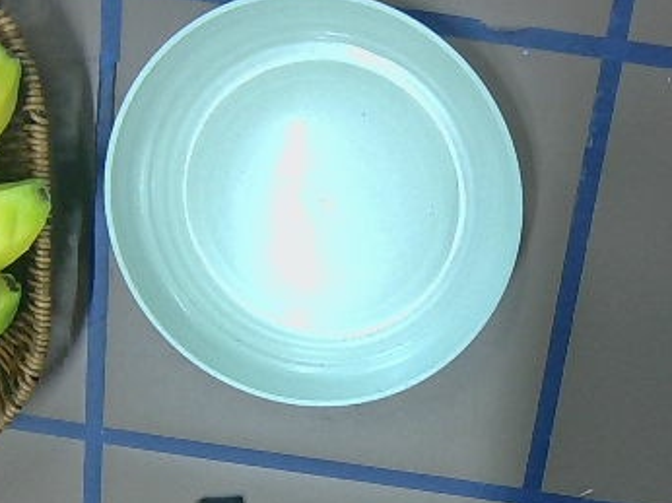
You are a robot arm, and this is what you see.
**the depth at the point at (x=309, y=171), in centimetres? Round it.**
approx. 45 centimetres

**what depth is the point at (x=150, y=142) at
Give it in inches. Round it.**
approx. 18 inches

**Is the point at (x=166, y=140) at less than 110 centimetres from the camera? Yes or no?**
yes

